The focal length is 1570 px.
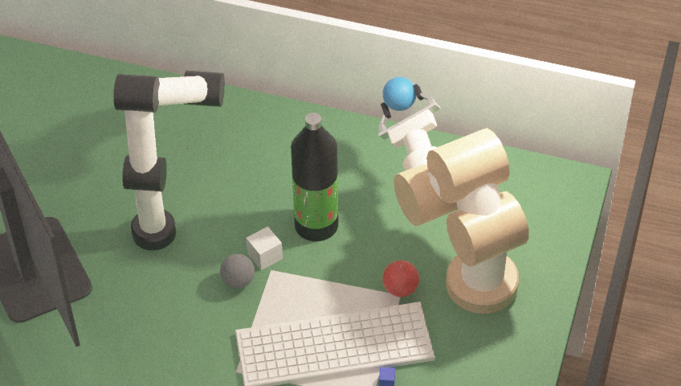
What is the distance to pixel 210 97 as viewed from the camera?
3010mm

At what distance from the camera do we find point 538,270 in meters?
3.059

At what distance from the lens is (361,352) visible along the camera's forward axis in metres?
2.918

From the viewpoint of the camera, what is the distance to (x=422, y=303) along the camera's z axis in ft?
9.877

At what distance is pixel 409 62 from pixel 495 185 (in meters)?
0.451

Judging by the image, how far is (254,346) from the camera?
9.623 ft

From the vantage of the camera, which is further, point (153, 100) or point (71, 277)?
point (71, 277)

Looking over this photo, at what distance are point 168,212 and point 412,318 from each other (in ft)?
1.771

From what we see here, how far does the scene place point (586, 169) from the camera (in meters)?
3.227

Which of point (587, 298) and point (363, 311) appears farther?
point (587, 298)

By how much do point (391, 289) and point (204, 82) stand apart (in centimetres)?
53.3

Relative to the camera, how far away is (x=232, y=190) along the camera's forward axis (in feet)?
10.492

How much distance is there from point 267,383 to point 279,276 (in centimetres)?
25.6

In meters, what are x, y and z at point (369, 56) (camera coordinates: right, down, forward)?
(0.059, -0.281, 3.237)

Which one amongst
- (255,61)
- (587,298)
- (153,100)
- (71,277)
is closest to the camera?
(153,100)

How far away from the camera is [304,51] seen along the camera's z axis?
3285 millimetres

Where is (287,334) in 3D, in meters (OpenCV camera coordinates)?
(-0.100, 0.267, 2.945)
